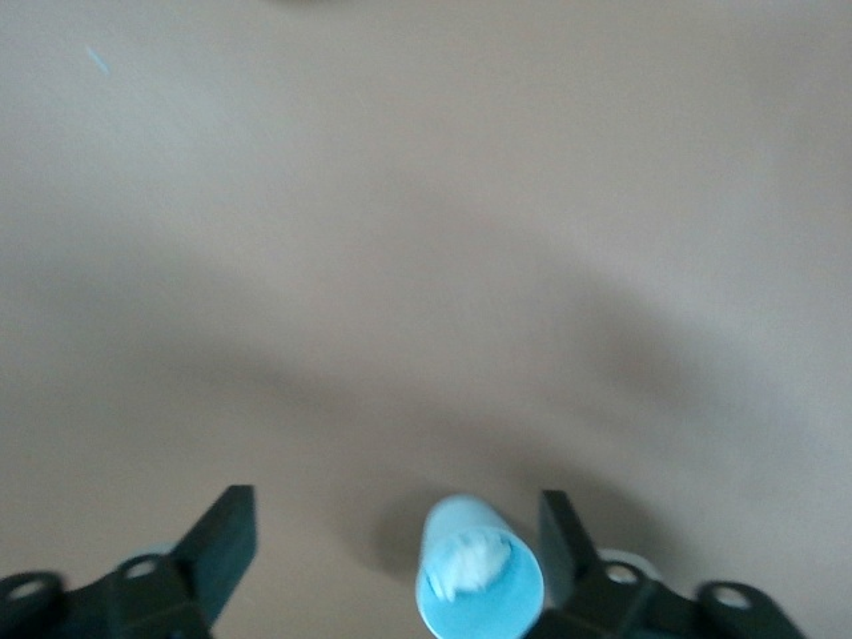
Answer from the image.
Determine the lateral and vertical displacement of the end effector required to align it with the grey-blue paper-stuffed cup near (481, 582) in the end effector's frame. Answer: 4.6 cm to the right, 13.5 cm down.
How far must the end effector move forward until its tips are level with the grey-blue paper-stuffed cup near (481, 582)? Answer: 18.5 cm.
